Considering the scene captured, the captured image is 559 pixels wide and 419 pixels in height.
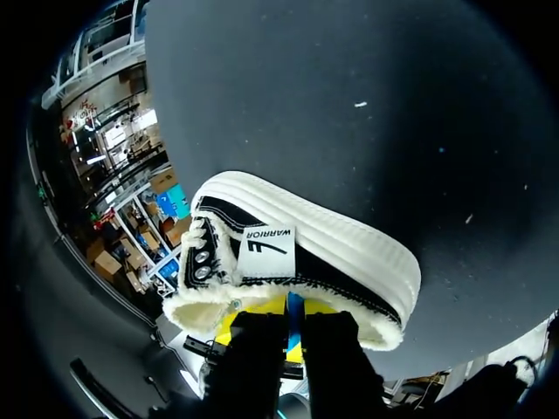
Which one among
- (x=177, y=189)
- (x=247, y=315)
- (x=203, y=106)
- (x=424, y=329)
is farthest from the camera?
(x=177, y=189)

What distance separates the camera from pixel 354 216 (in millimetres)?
112

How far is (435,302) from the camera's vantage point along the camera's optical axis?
0.096 m

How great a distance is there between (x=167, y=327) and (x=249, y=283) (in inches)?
168.84

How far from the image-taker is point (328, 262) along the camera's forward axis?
9.7 centimetres

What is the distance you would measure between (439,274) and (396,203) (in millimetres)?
57

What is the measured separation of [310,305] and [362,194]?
0.067 meters

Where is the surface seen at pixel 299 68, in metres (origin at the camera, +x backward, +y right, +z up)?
(-0.073, 0.004, 0.083)

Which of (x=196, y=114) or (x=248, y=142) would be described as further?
(x=196, y=114)

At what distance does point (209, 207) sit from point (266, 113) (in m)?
0.095

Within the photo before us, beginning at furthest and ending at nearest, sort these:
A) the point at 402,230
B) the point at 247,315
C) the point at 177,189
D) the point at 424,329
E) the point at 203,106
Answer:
1. the point at 177,189
2. the point at 203,106
3. the point at 424,329
4. the point at 402,230
5. the point at 247,315

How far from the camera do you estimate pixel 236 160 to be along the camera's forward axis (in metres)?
0.167

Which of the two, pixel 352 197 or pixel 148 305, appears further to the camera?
pixel 148 305

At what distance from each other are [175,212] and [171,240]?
1467mm

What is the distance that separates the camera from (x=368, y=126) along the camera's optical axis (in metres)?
0.073

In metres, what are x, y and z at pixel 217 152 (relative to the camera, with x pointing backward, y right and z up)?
(-0.183, -0.082, 0.078)

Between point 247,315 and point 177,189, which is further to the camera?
point 177,189

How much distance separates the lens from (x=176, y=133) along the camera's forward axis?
0.245 m

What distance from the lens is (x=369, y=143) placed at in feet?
0.256

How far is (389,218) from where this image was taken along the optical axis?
0.311 feet

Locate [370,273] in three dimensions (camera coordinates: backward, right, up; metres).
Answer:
(-0.087, 0.041, -0.027)

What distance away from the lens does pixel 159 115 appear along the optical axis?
0.904ft

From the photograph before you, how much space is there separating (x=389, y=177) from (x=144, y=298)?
14.053 feet
